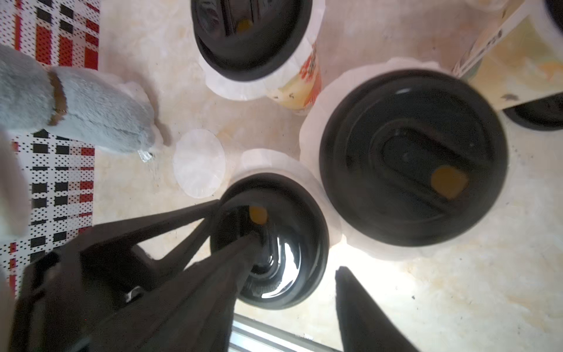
Quick one: depth of point (x=439, y=18)? Reply in plain English.

I'd say 9.8 inches.

Point (x=290, y=199) or point (x=198, y=297), farther from camera? Reply in plain English.

It would be point (x=290, y=199).

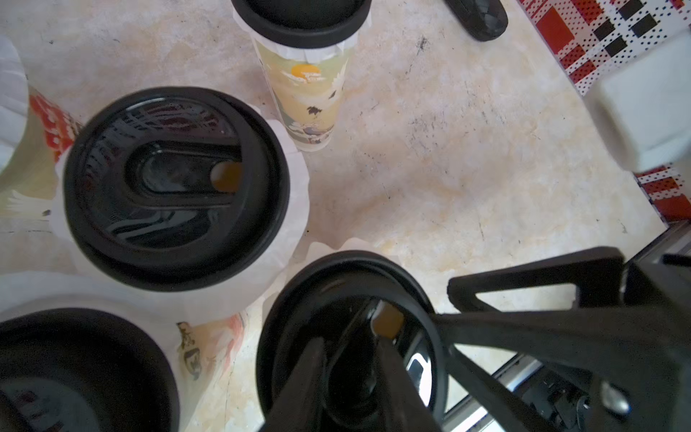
Quick one: depth of point (x=597, y=122)? Reply in plain English.

I'd say 3.3 inches.

Point (x=245, y=188) or point (x=335, y=66), farther from camera? Reply in plain English.

It would be point (x=335, y=66).

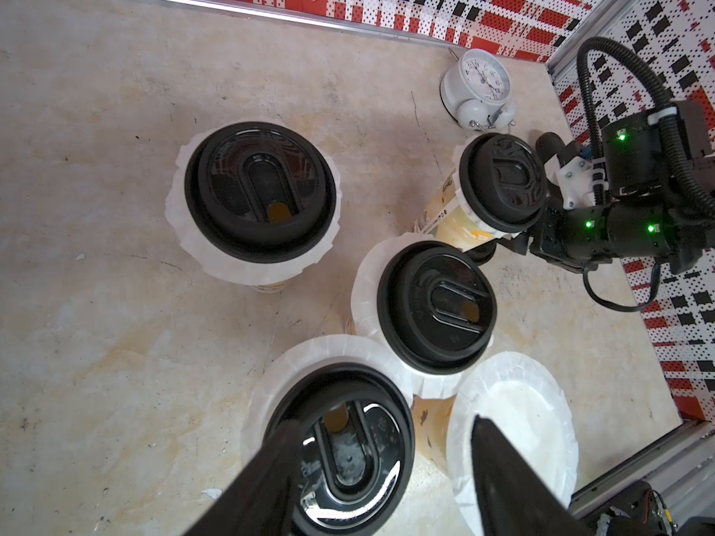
Quick one: depth of point (x=250, y=479)? Reply in plain English.

I'd say 2.9 inches.

Point (x=49, y=44) or point (x=598, y=369), farther from camera? Reply in plain English.

It would be point (x=598, y=369).

